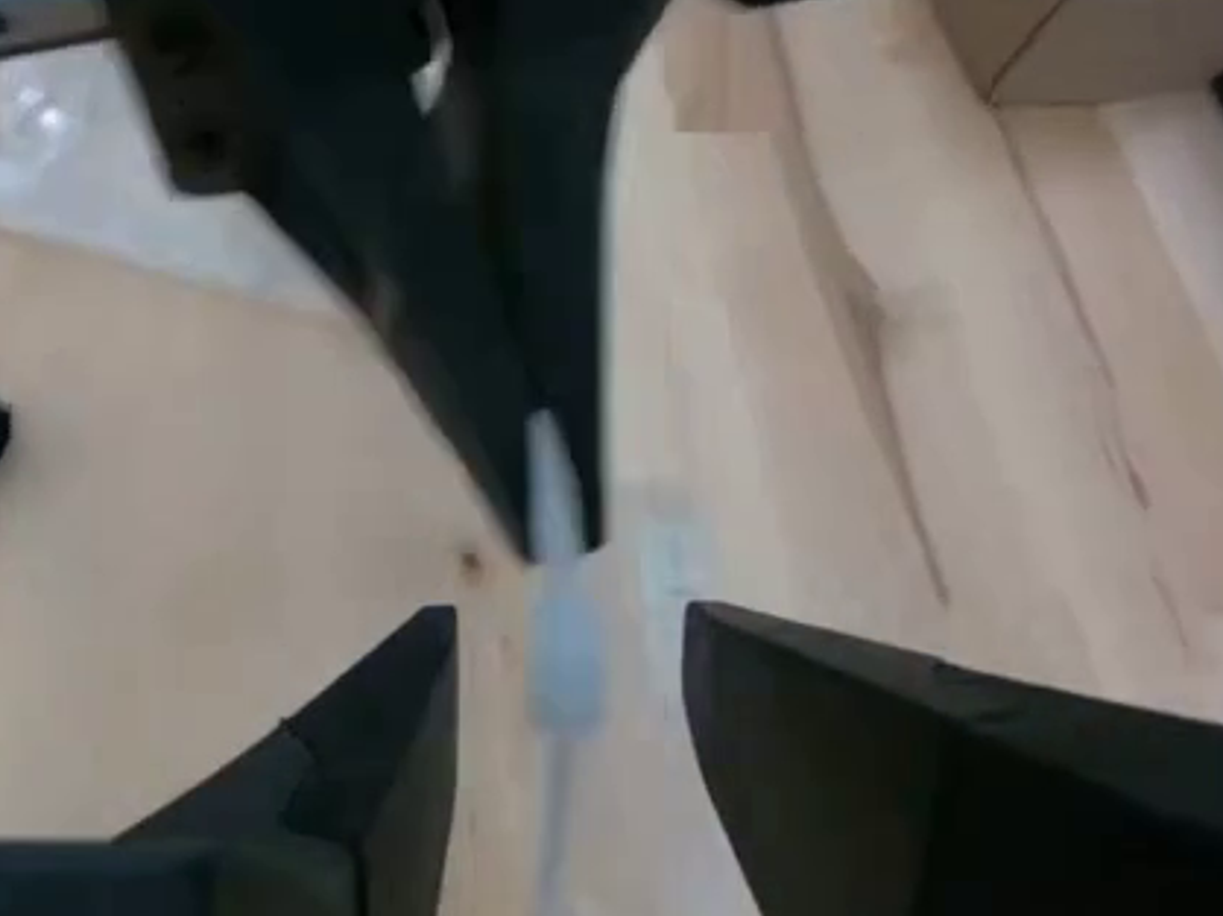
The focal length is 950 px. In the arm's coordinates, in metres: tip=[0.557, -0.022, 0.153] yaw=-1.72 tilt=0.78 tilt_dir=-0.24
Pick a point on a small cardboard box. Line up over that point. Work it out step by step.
Small cardboard box: at (1084, 21)
Spot straight below the gripper: (470, 782)
Error right in the picture ~ 0.207 m
Error up in the picture ~ 0.249 m
Picture right, in the arm's axes = (cos(yaw), sin(yaw)) = (cos(-1.72), sin(-1.72)) = (-0.149, -0.989)
Picture up, in the arm's axes = (-sin(yaw), cos(yaw)) = (0.989, -0.149)
Move = error right * picture right + error up * picture up = 0.207 * (-0.149, -0.989) + 0.249 * (0.989, -0.149) = (0.215, -0.242) m
Target = tip + move = (0.557, -0.022) + (0.215, -0.242) = (0.772, -0.264) m
Distance to move = sqrt(0.215**2 + (-0.242)**2) = 0.324 m
Lined up before the move (within 0.02 m)? 0.324 >= 0.02, so no
